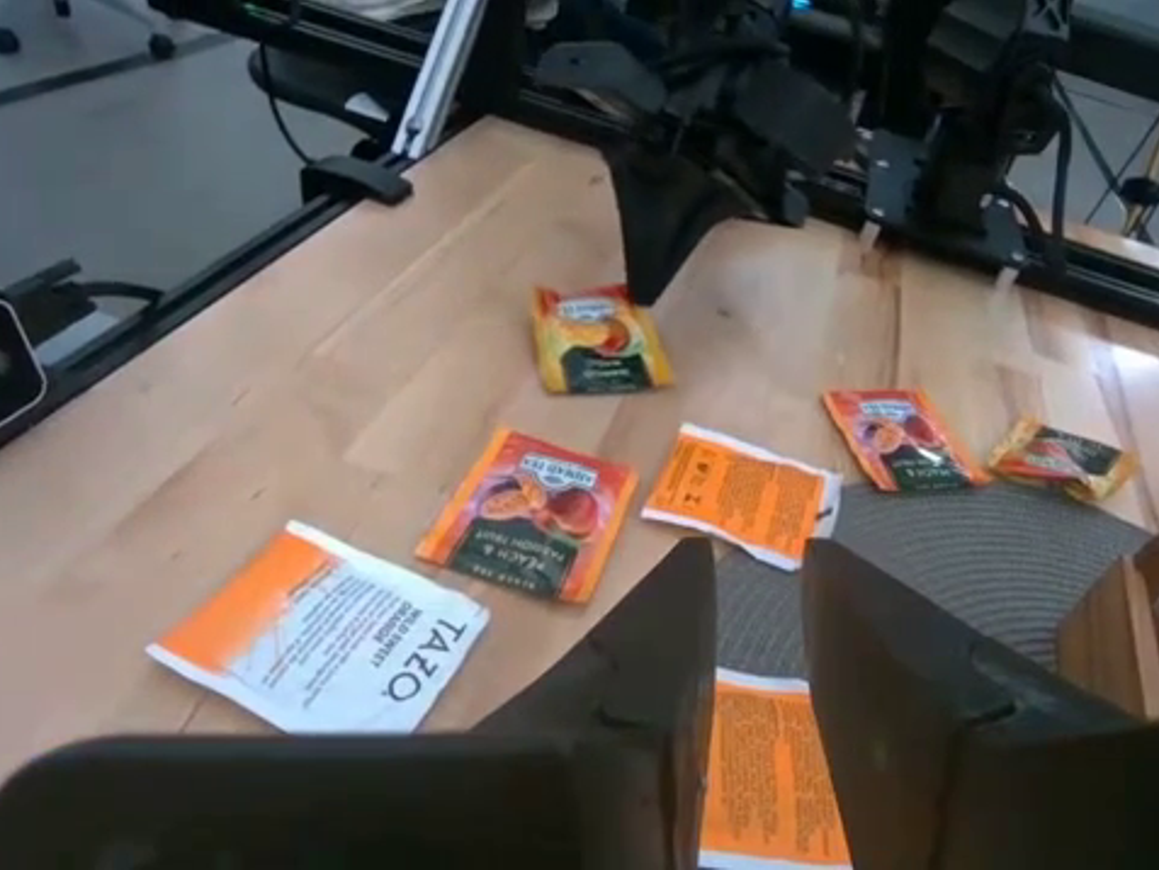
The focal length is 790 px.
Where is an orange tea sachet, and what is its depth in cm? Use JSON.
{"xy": [596, 339], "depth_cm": 40.0}
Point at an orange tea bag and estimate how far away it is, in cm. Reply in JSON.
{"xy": [521, 533], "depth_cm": 30.1}
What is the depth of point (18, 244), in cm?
162.3
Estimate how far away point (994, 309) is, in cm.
55.2
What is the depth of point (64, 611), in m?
0.24
